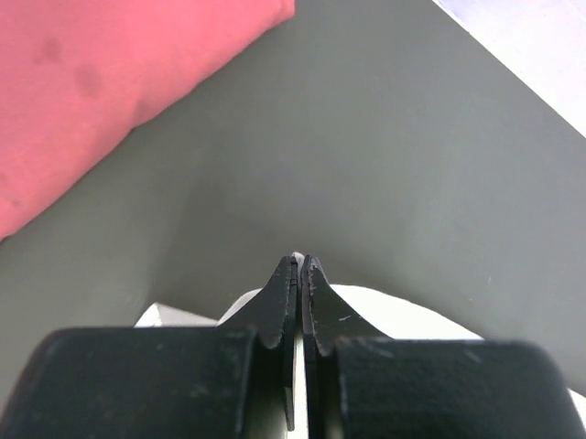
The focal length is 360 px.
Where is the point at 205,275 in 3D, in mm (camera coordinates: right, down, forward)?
(-55, 33, 213)

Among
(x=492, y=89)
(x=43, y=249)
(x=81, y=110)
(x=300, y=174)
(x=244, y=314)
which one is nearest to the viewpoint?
(x=244, y=314)

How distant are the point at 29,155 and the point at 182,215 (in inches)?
3.06

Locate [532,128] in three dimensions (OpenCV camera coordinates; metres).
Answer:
(0.200, -0.078, 0.302)

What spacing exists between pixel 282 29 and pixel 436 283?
20.8cm

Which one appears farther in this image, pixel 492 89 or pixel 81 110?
pixel 492 89

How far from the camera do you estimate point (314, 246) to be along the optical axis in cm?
23.5

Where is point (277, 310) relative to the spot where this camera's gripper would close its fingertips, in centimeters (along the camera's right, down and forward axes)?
(-0.6, 0.3, -6.1)

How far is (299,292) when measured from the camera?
104mm

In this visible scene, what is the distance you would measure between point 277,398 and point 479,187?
0.272 meters

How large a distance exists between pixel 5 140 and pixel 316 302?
0.161m

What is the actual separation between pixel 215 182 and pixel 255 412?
0.184m

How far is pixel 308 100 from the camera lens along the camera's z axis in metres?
0.238

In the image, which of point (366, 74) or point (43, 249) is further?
point (366, 74)

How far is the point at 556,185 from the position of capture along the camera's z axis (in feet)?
1.012

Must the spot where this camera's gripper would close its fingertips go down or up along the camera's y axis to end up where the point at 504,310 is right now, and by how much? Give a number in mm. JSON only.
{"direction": "down", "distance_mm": 53}

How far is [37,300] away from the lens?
185mm

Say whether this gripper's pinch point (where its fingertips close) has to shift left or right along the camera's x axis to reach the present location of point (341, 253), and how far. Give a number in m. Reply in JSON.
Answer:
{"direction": "right", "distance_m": 0.029}

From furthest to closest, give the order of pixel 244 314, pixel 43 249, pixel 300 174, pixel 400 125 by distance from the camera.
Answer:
pixel 400 125
pixel 300 174
pixel 43 249
pixel 244 314

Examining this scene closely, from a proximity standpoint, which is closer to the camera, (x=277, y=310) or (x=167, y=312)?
(x=277, y=310)

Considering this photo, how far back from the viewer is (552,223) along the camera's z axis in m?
0.305

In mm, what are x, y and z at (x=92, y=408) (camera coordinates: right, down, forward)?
(-18, 16, 30)

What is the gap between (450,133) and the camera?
0.275 metres

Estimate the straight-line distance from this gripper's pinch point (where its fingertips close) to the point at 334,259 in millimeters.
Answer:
94

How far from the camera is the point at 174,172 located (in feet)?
0.687

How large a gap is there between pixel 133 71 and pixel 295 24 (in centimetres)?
11.8

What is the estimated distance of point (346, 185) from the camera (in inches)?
9.63
